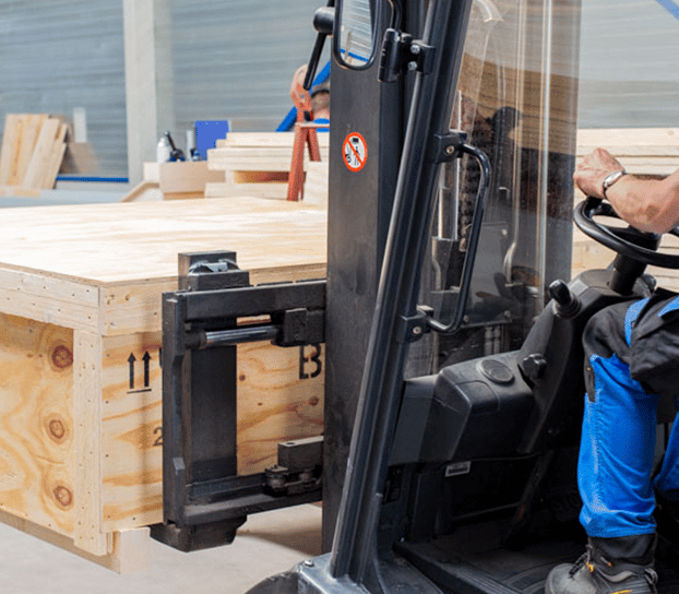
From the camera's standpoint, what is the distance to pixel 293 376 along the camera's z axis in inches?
126

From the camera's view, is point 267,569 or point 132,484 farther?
point 267,569

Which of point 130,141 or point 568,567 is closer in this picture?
point 568,567

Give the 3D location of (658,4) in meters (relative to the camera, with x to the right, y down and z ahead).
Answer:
(0.66, -0.60, 2.53)

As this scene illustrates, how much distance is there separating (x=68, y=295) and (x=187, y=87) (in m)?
9.00

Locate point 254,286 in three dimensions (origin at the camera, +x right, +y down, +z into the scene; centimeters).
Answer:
(-20, -3, 298)

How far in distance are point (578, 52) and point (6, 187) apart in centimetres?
1186

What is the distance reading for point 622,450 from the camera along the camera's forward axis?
2347 millimetres

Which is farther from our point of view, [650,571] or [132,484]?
[132,484]

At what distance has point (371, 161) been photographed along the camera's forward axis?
2744mm

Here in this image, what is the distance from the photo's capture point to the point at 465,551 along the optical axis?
8.92ft

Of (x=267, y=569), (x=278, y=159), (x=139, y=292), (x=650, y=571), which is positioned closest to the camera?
(x=650, y=571)

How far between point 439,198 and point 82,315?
3.07 ft

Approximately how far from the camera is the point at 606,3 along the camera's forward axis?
8.38ft

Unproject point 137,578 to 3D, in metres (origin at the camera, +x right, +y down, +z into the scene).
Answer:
(-0.84, 1.17, 5.23)

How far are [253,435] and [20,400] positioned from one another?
60 cm

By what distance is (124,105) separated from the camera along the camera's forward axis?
12.6m

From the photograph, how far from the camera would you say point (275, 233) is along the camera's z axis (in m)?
3.94

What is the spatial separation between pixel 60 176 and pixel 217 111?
288 centimetres

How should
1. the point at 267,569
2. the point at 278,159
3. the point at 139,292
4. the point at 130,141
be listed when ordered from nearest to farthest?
the point at 139,292, the point at 267,569, the point at 278,159, the point at 130,141

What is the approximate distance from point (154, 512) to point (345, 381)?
1.81 feet

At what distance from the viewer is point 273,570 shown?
17.6 ft

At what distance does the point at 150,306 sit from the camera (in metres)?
2.90
